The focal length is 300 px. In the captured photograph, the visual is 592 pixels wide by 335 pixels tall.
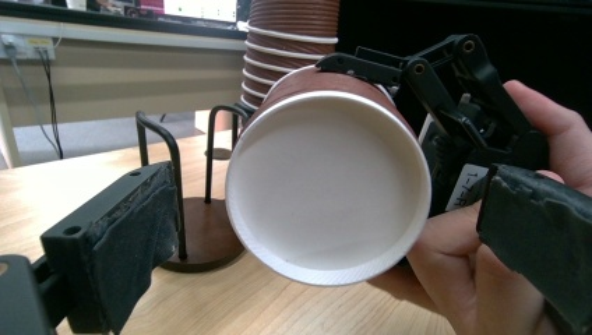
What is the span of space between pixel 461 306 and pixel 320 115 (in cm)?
10.1

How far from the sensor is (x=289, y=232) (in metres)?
0.10

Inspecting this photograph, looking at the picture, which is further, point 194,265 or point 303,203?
point 194,265

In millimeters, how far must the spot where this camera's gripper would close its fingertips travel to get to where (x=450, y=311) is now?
79

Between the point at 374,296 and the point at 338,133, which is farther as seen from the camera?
the point at 374,296

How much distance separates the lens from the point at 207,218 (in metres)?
0.32

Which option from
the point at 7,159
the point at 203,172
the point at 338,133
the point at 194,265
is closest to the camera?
the point at 338,133

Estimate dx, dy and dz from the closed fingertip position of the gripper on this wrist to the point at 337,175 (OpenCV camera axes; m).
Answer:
(0.003, -0.005, -0.018)

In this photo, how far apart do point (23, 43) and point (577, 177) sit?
153.1 centimetres

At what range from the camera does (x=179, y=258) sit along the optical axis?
0.27 m

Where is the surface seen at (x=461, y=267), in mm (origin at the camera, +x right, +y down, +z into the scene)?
(66, 40, 120)

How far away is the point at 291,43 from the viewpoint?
26.8 cm

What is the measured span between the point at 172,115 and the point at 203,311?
2642mm

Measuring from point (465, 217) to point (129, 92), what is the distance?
1618 millimetres

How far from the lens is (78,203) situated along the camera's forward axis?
32.9 centimetres

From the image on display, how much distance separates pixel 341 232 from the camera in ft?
0.32

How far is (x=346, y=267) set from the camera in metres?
0.10

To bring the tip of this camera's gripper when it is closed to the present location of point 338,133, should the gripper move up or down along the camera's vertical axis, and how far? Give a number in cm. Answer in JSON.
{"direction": "up", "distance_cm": 1.8}

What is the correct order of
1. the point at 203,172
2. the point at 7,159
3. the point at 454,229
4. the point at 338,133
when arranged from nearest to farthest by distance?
the point at 338,133
the point at 454,229
the point at 203,172
the point at 7,159

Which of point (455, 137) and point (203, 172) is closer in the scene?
point (455, 137)

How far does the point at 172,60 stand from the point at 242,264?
151.6 centimetres

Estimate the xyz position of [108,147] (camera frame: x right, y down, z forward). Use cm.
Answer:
(-113.5, -12.4, 182.1)

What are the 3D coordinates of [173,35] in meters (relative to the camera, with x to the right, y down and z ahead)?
(-0.597, -0.646, 1.473)

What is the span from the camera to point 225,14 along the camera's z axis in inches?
77.64

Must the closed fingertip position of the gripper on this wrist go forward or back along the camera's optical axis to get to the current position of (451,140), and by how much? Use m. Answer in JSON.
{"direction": "forward", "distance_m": 0.043}

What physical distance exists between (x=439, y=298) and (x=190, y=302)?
0.19 metres

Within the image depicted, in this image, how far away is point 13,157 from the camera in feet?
4.15
